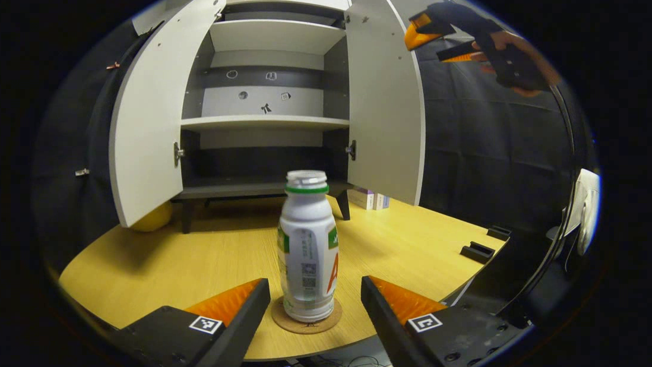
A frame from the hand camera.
Looking at this photo, what's the depth of the bottle at 307,248?
(A) 1.9 inches (B) 3.4 inches (C) 6.4 inches
=> C
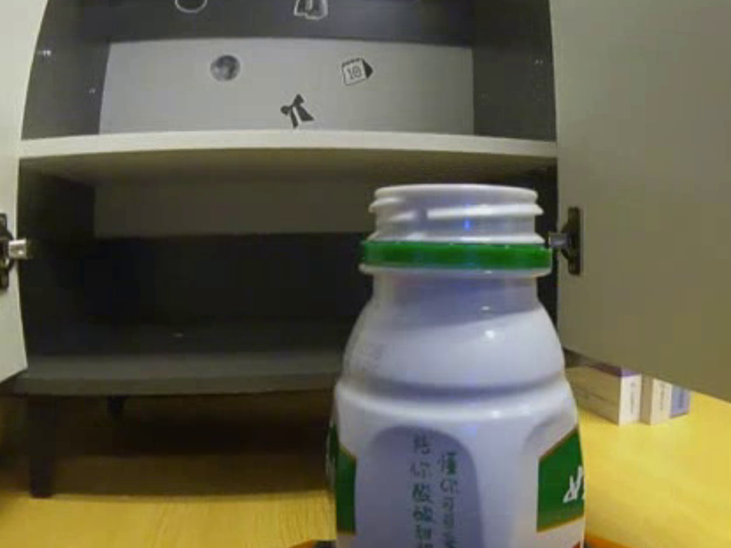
Looking at this photo, what's the depth of the bottle at 453,485?
(A) 5.8 inches (B) 2.3 inches (C) 9.1 inches (D) 3.6 inches
=> D
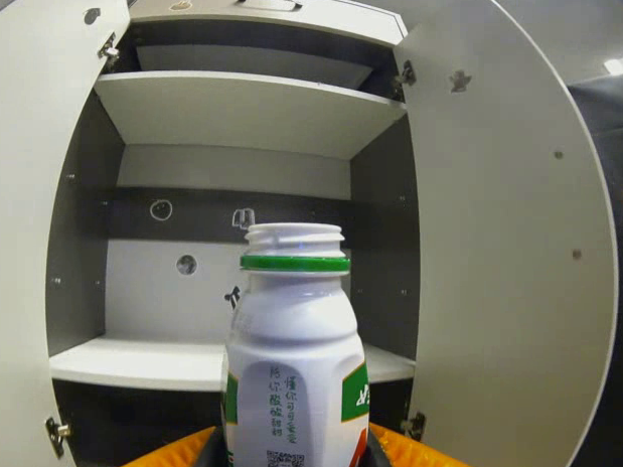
Looking at this photo, what's the depth of the cabinet at 242,112?
(A) 40.8 inches (B) 20.7 inches (C) 29.0 inches
=> B
